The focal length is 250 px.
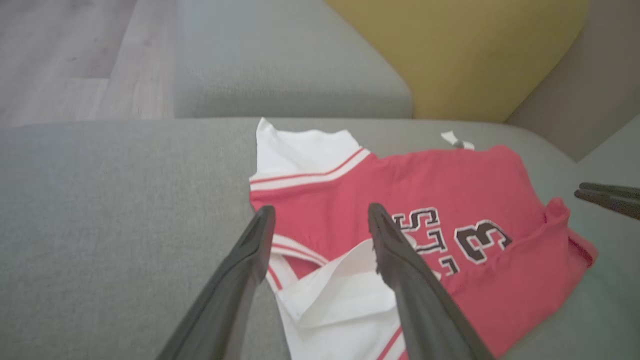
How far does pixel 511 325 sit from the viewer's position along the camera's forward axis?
0.708ft

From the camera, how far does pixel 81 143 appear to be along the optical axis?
0.250m

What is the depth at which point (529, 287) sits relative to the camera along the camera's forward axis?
0.796 feet

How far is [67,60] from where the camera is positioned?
2.880ft

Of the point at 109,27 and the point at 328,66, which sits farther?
the point at 109,27

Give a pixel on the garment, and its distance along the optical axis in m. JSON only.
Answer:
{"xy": [450, 169], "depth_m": 0.345}

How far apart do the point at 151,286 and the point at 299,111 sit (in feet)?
1.355

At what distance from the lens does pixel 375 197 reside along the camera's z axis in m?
0.272

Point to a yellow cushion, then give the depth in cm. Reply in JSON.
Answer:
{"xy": [475, 50], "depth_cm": 53.4}

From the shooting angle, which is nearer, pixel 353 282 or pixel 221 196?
pixel 353 282

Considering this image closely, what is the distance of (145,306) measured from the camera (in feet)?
0.538

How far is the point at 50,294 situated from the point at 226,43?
505mm

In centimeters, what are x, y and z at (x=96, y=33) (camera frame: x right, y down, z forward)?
(-101.3, -71.4, 104.4)

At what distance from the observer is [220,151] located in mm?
280

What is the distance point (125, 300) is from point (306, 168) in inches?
7.65

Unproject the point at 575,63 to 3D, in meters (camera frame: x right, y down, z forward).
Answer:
(0.663, -0.331, 0.591)

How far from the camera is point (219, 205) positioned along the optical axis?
22.9 centimetres

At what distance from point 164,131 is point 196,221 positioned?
0.147m
